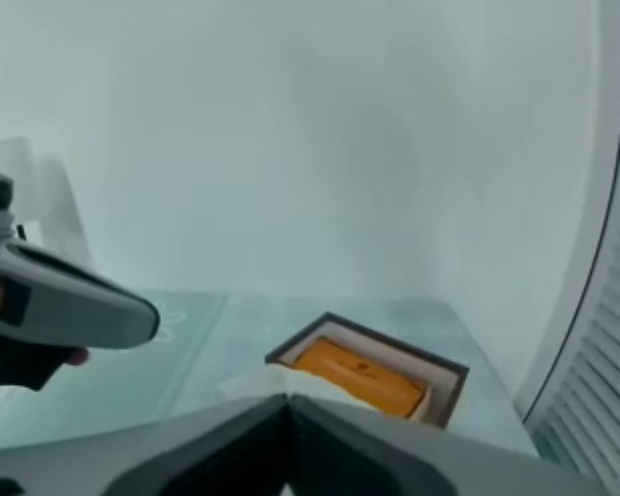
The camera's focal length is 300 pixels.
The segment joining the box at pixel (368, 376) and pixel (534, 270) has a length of 0.272 metres.
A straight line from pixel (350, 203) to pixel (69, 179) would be 0.622 metres long.
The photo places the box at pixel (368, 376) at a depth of 0.326 metres.
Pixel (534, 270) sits 0.369 metres from the camera.
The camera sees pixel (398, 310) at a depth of 0.606 metres.
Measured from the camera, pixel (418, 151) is 0.538 metres away.
